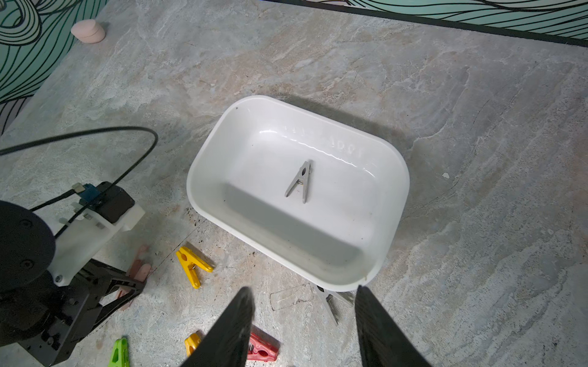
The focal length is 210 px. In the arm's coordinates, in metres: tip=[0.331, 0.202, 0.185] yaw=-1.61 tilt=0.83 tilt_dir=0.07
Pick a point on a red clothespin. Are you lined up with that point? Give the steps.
Red clothespin: at (262, 352)
Where the gripper would land if lowered straight down: (312, 280)
Gap right in the picture ≈ -0.063 m
Gap up in the picture ≈ -0.077 m
Picture right, in the arm's axes = (cos(yaw), sin(yaw)) = (cos(-1.61), sin(-1.61)) = (-0.039, -0.999)
Picture up, in the arm's axes = (-sin(yaw), cos(yaw)) = (0.999, -0.039)
Move = gap right × picture right + gap up × picture up = -0.063 × (-0.039, -0.999) + (-0.077) × (0.999, -0.039) = (-0.074, 0.066) m
Goal = tip + move = (0.331, 0.202) + (-0.074, 0.066) = (0.257, 0.268) m
Distance to move = √((-0.074)² + 0.066²) = 0.099 m
Lined up (within 0.02 m)? 0.099 ≥ 0.02, so no
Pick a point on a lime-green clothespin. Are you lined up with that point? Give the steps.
Lime-green clothespin: at (121, 346)
Where the gripper would land if lowered straight down: (312, 280)
Gap right in the picture ≈ -0.241 m
Gap up in the picture ≈ -0.079 m
Picture right, in the arm's axes = (cos(yaw), sin(yaw)) = (cos(-1.61), sin(-1.61)) = (-0.039, -0.999)
Picture up, in the arm's axes = (-sin(yaw), cos(yaw)) = (0.999, -0.039)
Move = gap right × picture right + gap up × picture up = -0.241 × (-0.039, -0.999) + (-0.079) × (0.999, -0.039) = (-0.070, 0.244) m
Goal = tip + move = (0.331, 0.202) + (-0.070, 0.244) = (0.261, 0.446) m
Distance to move = √((-0.070)² + 0.244²) = 0.254 m
Lined up (within 0.02 m)? 0.254 ≥ 0.02, so no
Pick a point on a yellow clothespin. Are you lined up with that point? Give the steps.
Yellow clothespin: at (188, 259)
Where the gripper would land if lowered straight down: (312, 280)
Gap right in the picture ≈ -0.168 m
Gap up in the picture ≈ 0.017 m
Picture right, in the arm's axes = (cos(yaw), sin(yaw)) = (cos(-1.61), sin(-1.61)) = (-0.039, -0.999)
Picture up, in the arm's axes = (-sin(yaw), cos(yaw)) = (0.999, -0.039)
Move = gap right × picture right + gap up × picture up = -0.168 × (-0.039, -0.999) + 0.017 × (0.999, -0.039) = (0.024, 0.167) m
Goal = tip + move = (0.331, 0.202) + (0.024, 0.167) = (0.355, 0.369) m
Distance to move = √(0.024² + 0.167²) = 0.169 m
Lined up (within 0.02 m)? 0.169 ≥ 0.02, so no
